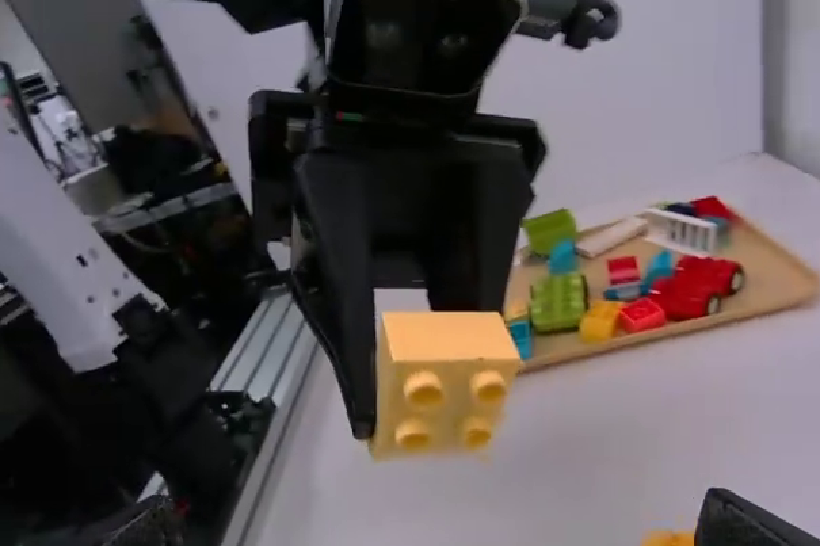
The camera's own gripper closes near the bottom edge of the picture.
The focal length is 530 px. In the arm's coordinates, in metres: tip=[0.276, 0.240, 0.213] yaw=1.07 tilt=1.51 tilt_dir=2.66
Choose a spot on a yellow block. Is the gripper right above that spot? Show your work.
Yellow block: pixel (447, 355)
Spot straight below the gripper: below the image
Gap right in the image ≈ 0.006 m
Gap up in the image ≈ 0.039 m
Image right, in the arm's axes = (cos(yaw), sin(yaw)) = (cos(1.07), sin(1.07)) = (0.480, 0.877)
Image up, in the arm's axes = (-sin(yaw), cos(yaw)) = (-0.877, 0.480)
Move = gap right * image right + gap up * image up = 0.006 * (0.480, 0.877) + 0.039 * (-0.877, 0.480) = (-0.031, 0.024) m
New position = tip + move = (0.276, 0.240) + (-0.031, 0.024) = (0.245, 0.264) m
Length of the move = sqrt((-0.031)^2 + 0.024^2) = 0.039 m
Lined up (within 0.02 m)? 0.039 >= 0.02, so no
